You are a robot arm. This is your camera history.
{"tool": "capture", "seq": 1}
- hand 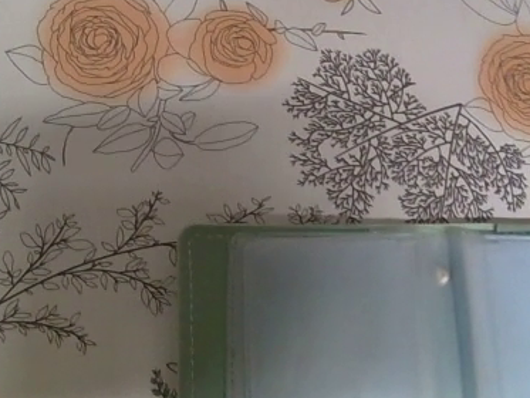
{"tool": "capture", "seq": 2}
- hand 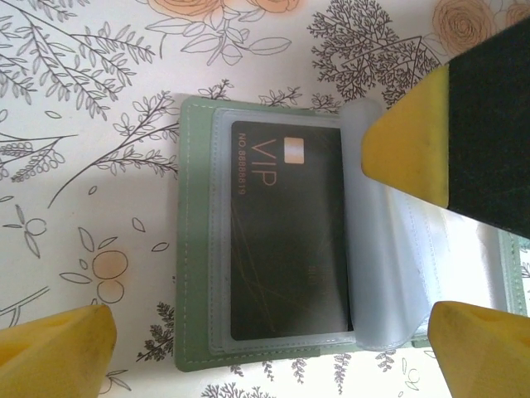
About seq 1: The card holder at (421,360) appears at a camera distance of seventeen centimetres.
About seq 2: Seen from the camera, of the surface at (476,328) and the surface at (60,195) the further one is the surface at (60,195).
